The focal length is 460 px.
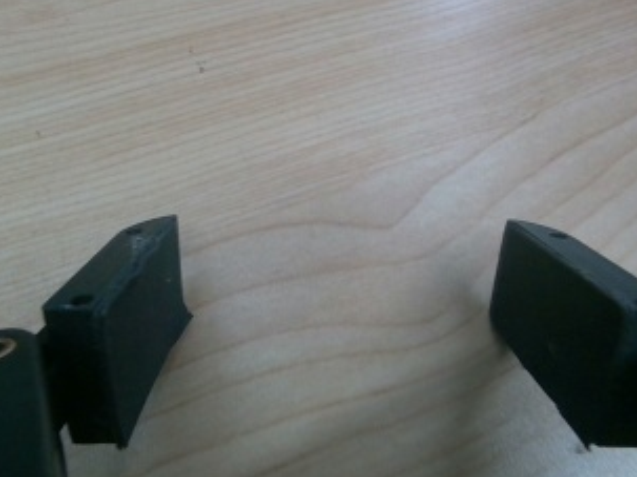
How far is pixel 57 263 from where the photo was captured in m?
0.107

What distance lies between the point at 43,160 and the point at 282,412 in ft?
0.301

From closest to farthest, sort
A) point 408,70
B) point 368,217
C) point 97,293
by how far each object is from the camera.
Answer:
point 97,293 < point 368,217 < point 408,70

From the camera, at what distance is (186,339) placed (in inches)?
3.97

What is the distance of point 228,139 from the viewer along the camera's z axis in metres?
0.125

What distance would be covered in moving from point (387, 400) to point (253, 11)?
0.414 feet

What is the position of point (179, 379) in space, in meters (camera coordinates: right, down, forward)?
(-0.030, 0.030, 0.097)

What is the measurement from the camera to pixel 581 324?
0.071 metres

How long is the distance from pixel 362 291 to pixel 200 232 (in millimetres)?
42

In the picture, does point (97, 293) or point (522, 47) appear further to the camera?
point (522, 47)

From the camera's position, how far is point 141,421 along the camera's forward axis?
0.305 feet

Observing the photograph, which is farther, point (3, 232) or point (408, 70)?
point (408, 70)

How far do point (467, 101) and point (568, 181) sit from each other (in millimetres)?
36

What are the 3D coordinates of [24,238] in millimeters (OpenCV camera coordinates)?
(-73, 0, 110)

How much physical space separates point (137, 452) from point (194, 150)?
0.247 ft

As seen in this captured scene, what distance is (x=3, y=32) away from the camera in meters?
0.141

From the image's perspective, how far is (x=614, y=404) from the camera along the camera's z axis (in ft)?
0.220

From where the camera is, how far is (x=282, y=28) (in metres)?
0.146

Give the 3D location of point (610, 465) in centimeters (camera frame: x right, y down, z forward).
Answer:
(5.8, 4.5, 9.4)

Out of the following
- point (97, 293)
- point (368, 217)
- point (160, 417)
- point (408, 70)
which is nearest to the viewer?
point (97, 293)

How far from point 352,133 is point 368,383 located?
2.65 inches

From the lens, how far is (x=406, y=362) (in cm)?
10.1

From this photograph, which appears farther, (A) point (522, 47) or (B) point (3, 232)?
(A) point (522, 47)
